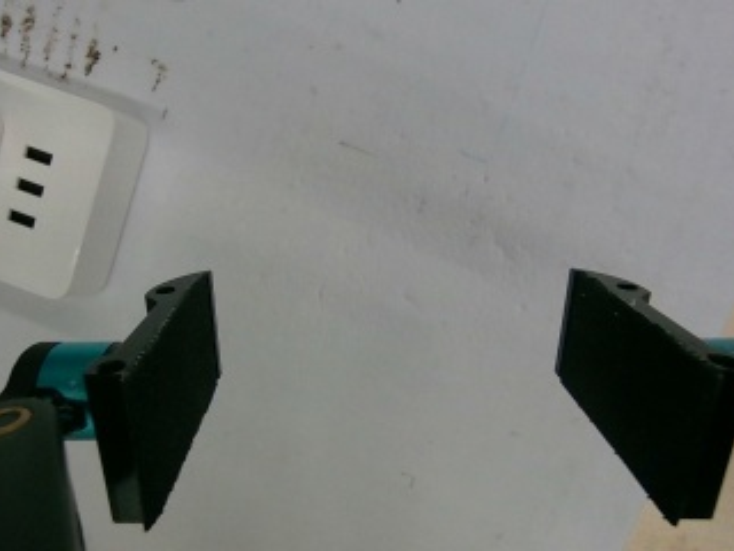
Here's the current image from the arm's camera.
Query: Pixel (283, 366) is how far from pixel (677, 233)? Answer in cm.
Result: Estimated: 18.4 centimeters.
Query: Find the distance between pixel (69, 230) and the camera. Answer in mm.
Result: Maybe 200 millimeters.
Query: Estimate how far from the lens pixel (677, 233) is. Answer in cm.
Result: Looks like 22.2 centimeters.
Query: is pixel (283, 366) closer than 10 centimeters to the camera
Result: No.
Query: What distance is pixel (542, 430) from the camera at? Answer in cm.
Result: It's 23.2 centimeters away.
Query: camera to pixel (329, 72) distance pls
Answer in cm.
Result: Its depth is about 22.0 centimeters.
